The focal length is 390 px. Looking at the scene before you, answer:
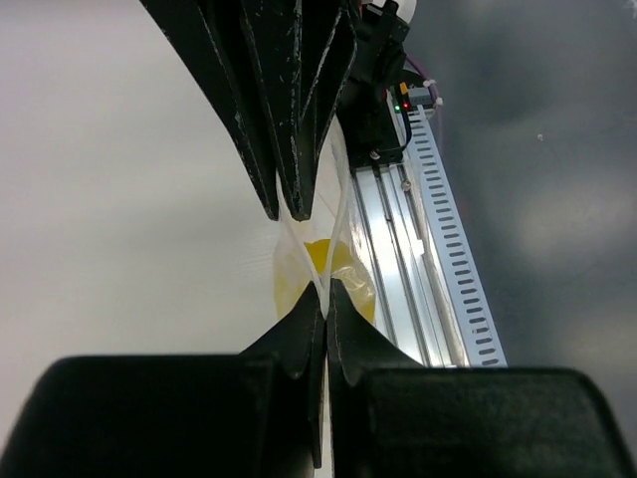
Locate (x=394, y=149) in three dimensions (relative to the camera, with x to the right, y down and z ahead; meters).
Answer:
(0.086, -0.109, 0.470)

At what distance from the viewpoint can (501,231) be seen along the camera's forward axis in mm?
462

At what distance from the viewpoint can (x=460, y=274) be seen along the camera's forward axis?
1.445 ft

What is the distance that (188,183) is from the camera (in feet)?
1.513

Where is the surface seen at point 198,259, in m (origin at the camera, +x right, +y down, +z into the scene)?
(-0.139, 0.022, 0.431)

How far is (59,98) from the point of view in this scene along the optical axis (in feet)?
1.621

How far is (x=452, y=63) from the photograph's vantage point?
21.63 inches

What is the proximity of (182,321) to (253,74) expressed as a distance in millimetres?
333

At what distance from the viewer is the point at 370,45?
0.376m

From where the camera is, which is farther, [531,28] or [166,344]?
[531,28]

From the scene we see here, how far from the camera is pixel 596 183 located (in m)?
0.491

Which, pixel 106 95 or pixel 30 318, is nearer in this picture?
pixel 30 318

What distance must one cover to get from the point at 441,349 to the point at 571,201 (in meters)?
0.256

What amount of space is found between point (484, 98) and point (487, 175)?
123 millimetres

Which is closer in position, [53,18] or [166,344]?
[166,344]

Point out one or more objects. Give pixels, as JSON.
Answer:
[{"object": "food", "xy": [319, 261]}, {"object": "clear film", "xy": [343, 214]}]

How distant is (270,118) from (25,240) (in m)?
0.435

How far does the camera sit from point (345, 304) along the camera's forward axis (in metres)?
0.115
